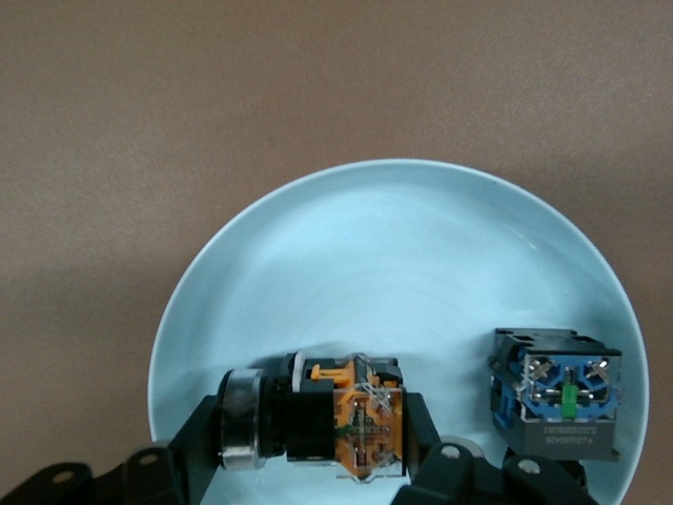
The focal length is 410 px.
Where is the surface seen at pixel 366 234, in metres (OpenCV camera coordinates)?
(0.010, -0.009, 0.158)

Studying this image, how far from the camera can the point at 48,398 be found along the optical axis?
17.3 cm

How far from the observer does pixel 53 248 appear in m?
0.166

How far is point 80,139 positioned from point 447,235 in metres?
0.149

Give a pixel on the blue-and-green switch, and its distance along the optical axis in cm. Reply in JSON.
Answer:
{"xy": [557, 405], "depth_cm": 13.8}

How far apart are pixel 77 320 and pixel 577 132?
214 mm

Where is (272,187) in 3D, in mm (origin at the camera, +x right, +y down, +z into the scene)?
(-26, -27, 161)

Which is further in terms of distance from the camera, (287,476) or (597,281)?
(287,476)

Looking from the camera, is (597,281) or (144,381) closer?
(597,281)

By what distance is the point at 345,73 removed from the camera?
0.507ft

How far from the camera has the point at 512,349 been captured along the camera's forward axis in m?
0.148

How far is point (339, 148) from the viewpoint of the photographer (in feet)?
0.518

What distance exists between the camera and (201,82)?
0.513 ft

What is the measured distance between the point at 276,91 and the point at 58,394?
0.156 m

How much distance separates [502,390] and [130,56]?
19.1cm

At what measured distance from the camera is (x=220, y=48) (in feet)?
0.508

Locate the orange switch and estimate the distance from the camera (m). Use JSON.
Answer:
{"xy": [347, 421], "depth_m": 0.138}

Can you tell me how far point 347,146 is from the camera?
0.158m
